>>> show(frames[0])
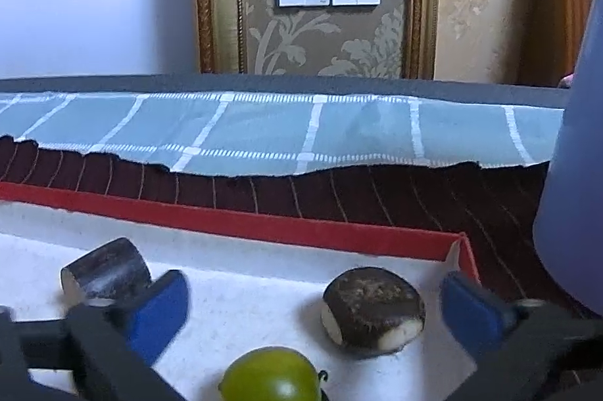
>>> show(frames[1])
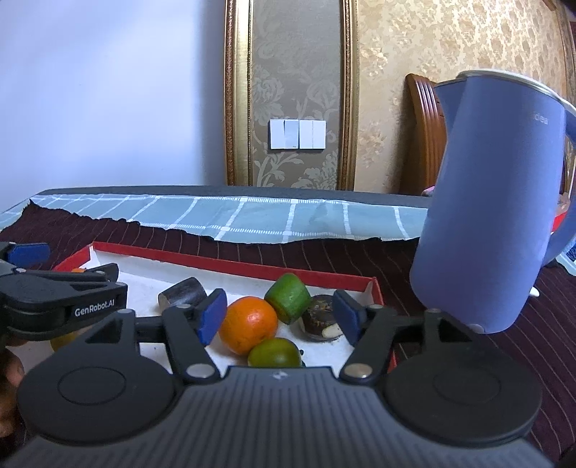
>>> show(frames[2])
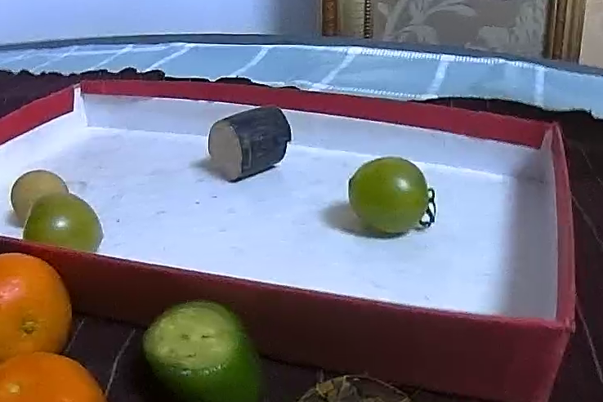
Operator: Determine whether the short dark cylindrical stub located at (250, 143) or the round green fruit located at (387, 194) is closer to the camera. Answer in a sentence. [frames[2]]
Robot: Of the short dark cylindrical stub located at (250, 143) and the round green fruit located at (387, 194), nearest the camera position is the round green fruit.
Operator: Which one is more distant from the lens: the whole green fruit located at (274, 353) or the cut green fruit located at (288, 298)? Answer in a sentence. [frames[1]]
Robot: When the whole green fruit located at (274, 353) and the cut green fruit located at (288, 298) are compared by camera distance, the farther is the cut green fruit.
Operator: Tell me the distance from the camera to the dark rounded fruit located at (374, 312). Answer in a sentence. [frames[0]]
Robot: The dark rounded fruit located at (374, 312) lies at roughly 18.7 centimeters from the camera.
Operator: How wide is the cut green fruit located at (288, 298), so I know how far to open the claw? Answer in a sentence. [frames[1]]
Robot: Edge to edge, the cut green fruit located at (288, 298) spans 2.8 centimeters.
